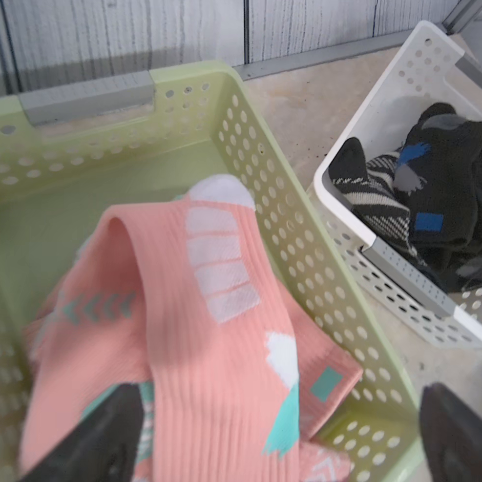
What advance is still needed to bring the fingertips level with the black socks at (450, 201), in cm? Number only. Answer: 19.5
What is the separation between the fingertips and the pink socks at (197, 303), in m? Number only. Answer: 0.088
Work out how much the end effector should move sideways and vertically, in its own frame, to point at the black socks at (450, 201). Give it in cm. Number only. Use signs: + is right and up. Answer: [+15.6, -3.7]
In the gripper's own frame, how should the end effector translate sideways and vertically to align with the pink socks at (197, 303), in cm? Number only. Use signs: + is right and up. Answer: [-3.9, -3.3]
